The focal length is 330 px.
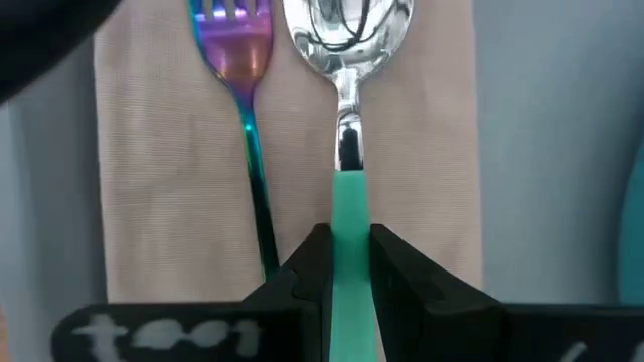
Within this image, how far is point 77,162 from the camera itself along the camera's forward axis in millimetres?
100

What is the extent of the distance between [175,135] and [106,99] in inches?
0.92

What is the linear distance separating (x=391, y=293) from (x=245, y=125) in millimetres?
70

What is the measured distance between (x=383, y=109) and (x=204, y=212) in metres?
0.074

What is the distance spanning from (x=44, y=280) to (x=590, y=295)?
202mm

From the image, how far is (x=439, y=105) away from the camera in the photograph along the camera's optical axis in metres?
0.121

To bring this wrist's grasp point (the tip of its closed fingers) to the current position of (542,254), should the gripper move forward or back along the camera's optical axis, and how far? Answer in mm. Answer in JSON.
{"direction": "forward", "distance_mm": 31}

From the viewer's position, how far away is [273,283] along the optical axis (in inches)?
2.64

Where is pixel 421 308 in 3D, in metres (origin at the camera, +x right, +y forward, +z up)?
(0.019, 0.063, -0.024)

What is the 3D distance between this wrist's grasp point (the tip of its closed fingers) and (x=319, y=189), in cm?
2.2

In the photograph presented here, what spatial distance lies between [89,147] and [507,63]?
159 millimetres

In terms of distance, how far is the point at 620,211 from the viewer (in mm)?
138

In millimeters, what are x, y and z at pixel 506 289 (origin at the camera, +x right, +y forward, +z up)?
(77, 136, -44)

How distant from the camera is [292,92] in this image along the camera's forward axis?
113mm

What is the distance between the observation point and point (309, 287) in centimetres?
6.5

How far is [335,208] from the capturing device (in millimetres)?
102

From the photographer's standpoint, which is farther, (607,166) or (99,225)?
(607,166)

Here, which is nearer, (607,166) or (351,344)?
(351,344)

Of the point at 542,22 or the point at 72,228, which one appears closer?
the point at 72,228

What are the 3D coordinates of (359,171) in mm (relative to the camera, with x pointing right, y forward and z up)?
(11, 103, 4)

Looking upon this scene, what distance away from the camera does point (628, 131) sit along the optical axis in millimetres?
144

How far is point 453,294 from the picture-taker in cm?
6.2

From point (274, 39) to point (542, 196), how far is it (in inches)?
5.05

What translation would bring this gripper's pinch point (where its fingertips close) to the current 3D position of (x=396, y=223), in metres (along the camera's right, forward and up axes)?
(0.016, 0.010, 0.005)

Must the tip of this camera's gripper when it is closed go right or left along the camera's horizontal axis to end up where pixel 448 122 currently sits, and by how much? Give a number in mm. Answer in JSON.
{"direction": "right", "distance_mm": 36}
